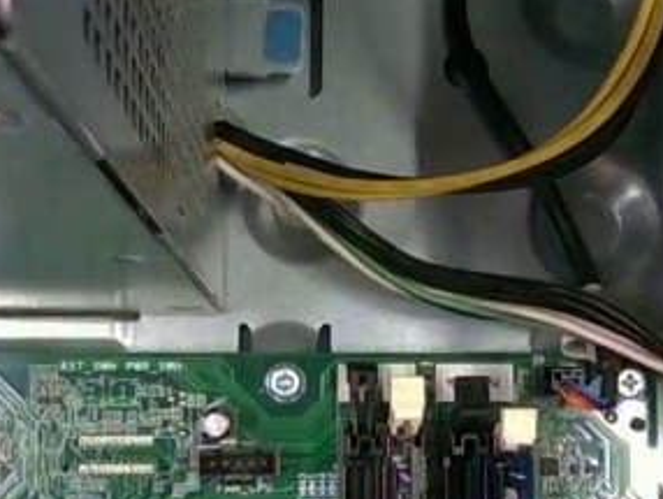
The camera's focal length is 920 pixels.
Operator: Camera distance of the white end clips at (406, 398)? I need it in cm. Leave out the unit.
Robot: 18.0
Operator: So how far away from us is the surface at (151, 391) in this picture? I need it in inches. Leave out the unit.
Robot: 7.4
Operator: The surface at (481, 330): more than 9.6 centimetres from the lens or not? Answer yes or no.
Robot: yes
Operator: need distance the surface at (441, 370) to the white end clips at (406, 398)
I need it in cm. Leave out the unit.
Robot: 1.3
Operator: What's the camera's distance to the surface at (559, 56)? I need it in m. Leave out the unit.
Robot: 0.214
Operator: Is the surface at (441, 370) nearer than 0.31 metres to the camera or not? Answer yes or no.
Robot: yes
